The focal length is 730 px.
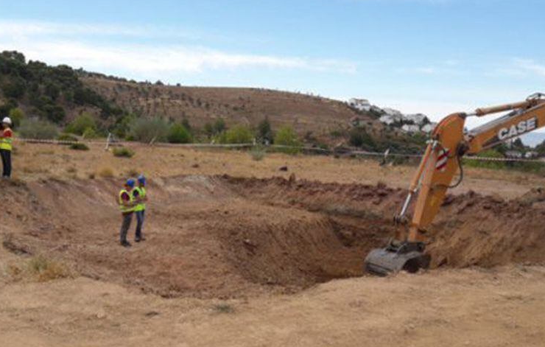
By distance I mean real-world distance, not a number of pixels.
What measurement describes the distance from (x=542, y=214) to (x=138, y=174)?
42.9ft

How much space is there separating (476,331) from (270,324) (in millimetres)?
2386

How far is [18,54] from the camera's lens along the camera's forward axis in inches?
2701

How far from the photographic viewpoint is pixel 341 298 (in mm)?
9549

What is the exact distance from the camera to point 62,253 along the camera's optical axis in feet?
41.9

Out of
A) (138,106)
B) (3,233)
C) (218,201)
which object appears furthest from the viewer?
(138,106)

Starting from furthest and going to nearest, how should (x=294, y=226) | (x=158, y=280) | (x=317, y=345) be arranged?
(x=294, y=226), (x=158, y=280), (x=317, y=345)

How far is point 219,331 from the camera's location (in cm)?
797

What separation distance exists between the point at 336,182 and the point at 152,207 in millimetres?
7566

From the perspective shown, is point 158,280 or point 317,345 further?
point 158,280

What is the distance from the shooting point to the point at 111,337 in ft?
25.0

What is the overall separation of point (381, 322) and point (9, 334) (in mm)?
4206

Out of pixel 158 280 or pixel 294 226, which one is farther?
pixel 294 226

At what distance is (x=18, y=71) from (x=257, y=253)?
46.7 m

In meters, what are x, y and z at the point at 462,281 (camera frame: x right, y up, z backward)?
(2.84, -1.61, -11.01)

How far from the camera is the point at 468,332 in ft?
27.7

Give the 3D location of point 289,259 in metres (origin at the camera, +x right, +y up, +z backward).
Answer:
(0.41, -2.15, -18.16)

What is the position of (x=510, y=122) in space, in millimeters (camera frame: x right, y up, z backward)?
(4566, 969, -14274)

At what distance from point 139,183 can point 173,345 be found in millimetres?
8318

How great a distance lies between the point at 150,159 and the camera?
2938 centimetres

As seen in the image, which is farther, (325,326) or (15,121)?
(15,121)

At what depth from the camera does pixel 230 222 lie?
744 inches

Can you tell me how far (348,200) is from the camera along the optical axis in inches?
919
